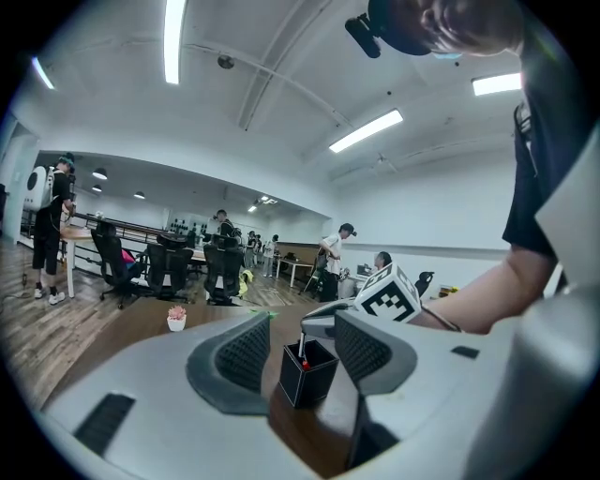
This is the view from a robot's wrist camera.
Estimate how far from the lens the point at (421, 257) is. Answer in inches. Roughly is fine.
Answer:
81 inches
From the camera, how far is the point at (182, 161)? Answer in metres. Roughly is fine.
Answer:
1.90 metres
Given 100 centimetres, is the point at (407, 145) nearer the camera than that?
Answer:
No
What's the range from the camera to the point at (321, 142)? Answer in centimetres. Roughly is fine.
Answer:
268 centimetres
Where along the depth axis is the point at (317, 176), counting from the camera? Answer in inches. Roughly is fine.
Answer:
135 inches
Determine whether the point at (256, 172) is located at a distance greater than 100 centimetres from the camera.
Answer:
Yes
